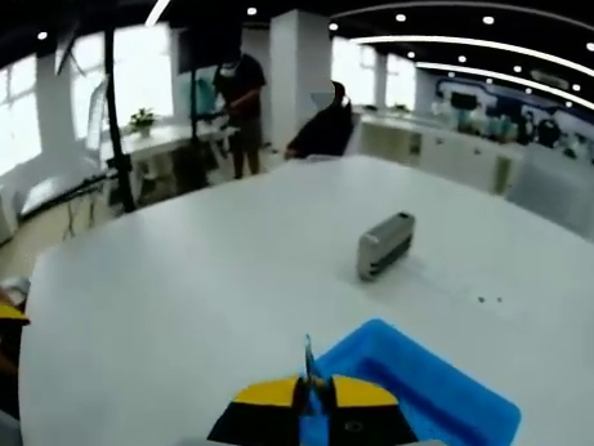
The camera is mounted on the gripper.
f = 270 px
whether the surface at (x=410, y=92) is farther from the viewer than the surface at (x=177, y=228)
Reply YES or NO.
YES
What depth does the camera see the surface at (x=536, y=236) at?
about 0.48 m
How long would a straight line from the surface at (x=177, y=228) to the surface at (x=396, y=26) be?
about 4.93 m
How much distance separates the camera from the surface at (x=405, y=53)?
about 4.76 m
Find the distance between the surface at (x=405, y=53) and the surface at (x=536, y=236).
about 5.93 m
distance camera the surface at (x=333, y=272)
about 0.39 m
